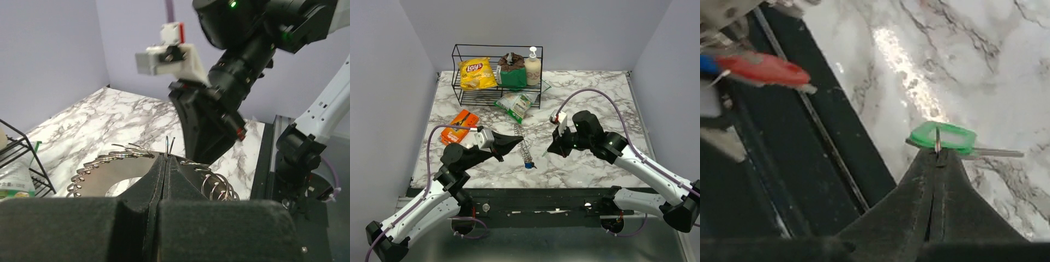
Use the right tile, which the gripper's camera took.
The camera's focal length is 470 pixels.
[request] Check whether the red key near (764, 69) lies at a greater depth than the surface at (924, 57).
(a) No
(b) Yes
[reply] (a) No
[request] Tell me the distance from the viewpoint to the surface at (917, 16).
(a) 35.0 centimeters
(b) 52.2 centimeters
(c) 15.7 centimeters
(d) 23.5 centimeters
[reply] (a) 35.0 centimeters
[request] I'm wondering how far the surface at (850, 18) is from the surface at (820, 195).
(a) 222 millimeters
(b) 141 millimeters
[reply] (b) 141 millimeters
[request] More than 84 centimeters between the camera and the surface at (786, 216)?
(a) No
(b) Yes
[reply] (a) No
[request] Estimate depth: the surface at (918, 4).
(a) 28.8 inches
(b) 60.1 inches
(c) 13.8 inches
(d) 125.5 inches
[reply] (c) 13.8 inches
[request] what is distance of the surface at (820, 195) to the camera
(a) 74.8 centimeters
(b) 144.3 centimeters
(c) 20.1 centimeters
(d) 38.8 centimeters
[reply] (d) 38.8 centimeters
